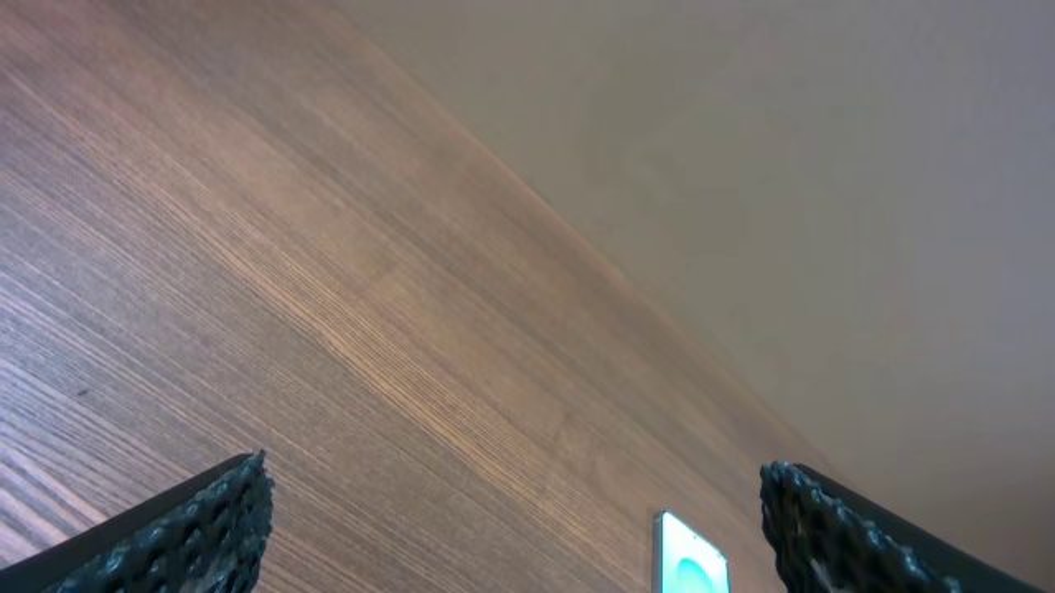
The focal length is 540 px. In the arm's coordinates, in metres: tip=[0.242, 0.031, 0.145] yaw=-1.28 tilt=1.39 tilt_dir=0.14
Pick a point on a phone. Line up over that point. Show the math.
Phone: pixel (689, 567)
Going straight down, the gripper lands: below the picture
Error right in the picture ≈ 0.267 m
Error up in the picture ≈ 0.112 m
Picture right, in the arm's axes = (cos(yaw), sin(yaw)) = (cos(-1.28), sin(-1.28)) = (0.287, -0.958)
Picture up, in the arm's axes = (-sin(yaw), cos(yaw)) = (0.958, 0.287)
Move = error right * picture right + error up * picture up = 0.267 * (0.287, -0.958) + 0.112 * (0.958, 0.287) = (0.184, -0.224) m
Target = tip + move = (0.242, 0.031) + (0.184, -0.224) = (0.426, -0.193) m
Distance to move = sqrt(0.184^2 + (-0.224)^2) = 0.290 m
Already lined up (within 0.02 m)? 0.290 >= 0.02, so no
